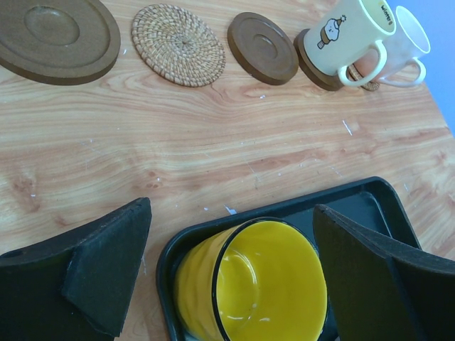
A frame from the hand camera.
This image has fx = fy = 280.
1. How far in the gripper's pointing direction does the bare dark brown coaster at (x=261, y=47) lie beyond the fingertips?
Around 28.4 cm forward.
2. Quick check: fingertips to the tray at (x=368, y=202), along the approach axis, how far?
13.8 cm or so.
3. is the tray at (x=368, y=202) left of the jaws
No.
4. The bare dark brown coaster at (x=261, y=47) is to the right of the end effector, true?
Yes.
